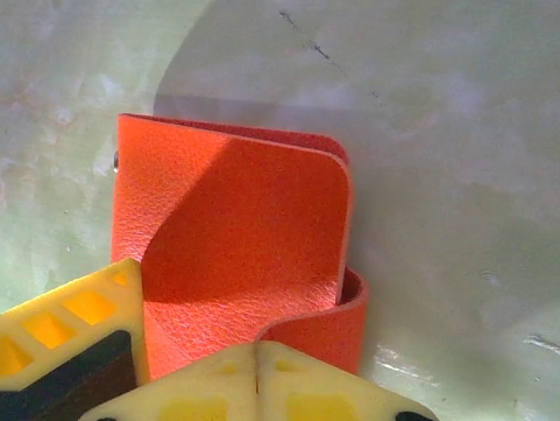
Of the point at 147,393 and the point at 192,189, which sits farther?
the point at 192,189

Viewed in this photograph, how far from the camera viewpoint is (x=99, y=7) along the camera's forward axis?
5.43 inches

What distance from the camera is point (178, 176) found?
0.399ft

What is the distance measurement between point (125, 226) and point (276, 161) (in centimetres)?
5.4

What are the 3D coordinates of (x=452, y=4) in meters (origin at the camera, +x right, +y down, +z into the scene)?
(0.037, -0.044, 0.096)

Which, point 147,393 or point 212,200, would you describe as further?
point 212,200

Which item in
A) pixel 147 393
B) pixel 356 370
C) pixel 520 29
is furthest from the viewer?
pixel 356 370

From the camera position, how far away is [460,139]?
10.0 cm

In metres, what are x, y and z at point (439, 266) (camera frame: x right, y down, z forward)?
(0.036, 0.013, 0.107)

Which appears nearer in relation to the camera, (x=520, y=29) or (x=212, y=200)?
(x=520, y=29)

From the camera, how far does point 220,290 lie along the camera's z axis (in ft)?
0.399

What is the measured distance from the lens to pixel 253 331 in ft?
0.393

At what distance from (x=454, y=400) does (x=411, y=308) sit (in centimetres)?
2.3

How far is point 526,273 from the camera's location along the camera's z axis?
0.099m

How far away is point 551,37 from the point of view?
90mm

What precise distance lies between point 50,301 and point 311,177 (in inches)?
2.57

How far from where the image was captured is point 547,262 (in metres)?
0.097

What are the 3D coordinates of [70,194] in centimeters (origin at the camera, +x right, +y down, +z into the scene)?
(-7.5, -0.6, 15.7)

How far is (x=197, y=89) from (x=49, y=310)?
2.75 inches

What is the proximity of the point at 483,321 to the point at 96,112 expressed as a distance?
5.01 inches

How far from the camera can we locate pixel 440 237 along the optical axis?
0.106m

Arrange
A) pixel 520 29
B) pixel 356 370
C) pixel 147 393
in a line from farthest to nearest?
pixel 356 370 > pixel 520 29 > pixel 147 393

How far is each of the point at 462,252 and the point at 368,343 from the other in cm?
3.3
